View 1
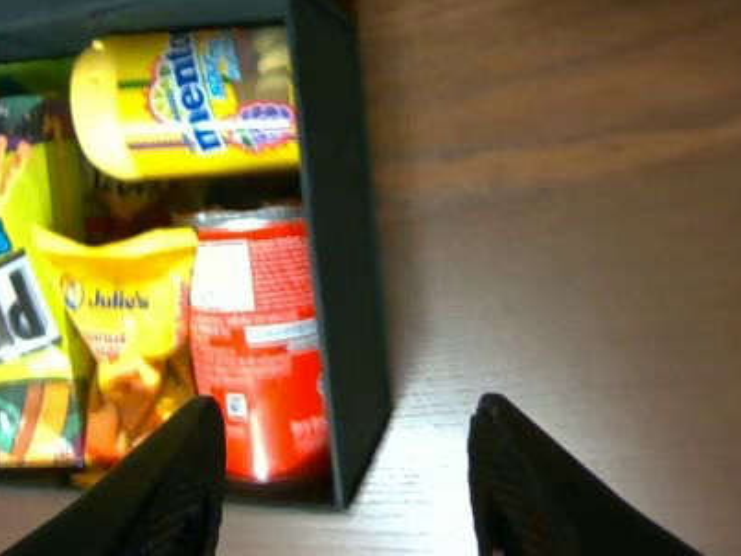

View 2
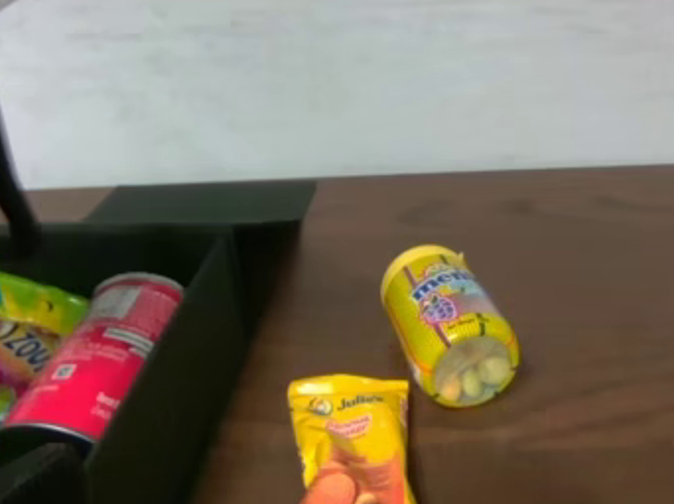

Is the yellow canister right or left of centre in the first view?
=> left
